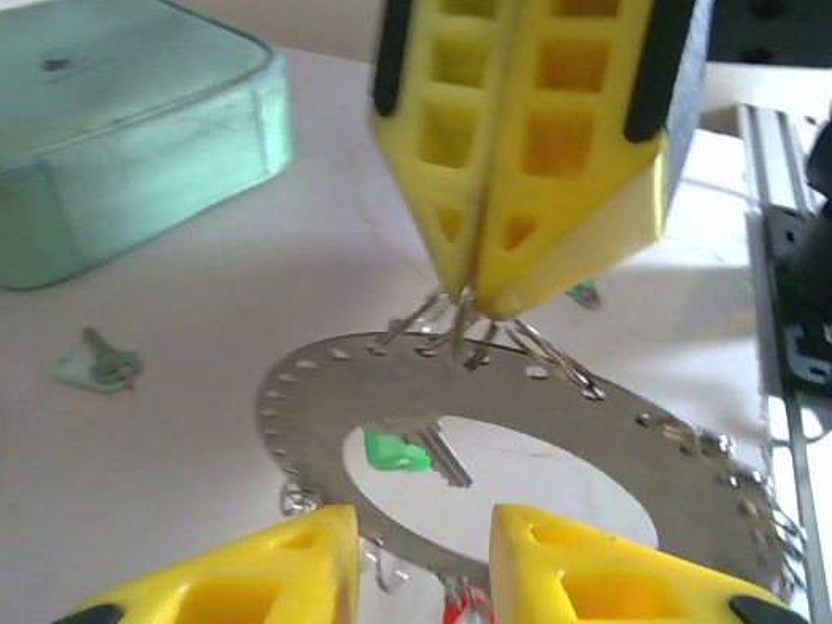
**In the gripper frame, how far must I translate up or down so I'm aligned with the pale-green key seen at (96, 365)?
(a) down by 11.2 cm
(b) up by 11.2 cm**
a

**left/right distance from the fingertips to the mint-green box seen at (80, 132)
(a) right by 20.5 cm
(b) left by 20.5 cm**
b

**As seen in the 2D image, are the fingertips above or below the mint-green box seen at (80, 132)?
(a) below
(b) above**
a

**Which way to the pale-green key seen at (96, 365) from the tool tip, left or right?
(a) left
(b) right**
a

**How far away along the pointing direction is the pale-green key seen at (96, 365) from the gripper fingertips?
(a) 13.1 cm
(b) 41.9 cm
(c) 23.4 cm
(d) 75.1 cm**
c

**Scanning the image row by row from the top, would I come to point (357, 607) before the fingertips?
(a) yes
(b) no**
b

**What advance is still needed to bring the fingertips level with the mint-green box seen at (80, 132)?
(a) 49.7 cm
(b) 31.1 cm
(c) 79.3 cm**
b

